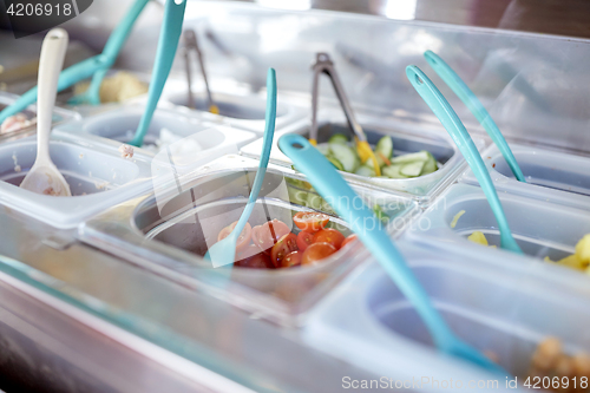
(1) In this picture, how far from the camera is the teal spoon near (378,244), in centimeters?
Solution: I'd say 33.9 cm.
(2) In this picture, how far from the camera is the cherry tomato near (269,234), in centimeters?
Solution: I'd say 46.2 cm.
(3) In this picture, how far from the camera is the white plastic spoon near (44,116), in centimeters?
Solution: I'd say 50.7 cm.
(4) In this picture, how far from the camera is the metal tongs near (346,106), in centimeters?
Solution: I'd say 56.2 cm.
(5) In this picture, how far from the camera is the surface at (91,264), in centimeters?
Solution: I'd say 37.9 cm.
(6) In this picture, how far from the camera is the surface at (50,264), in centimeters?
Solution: I'd say 37.8 cm.
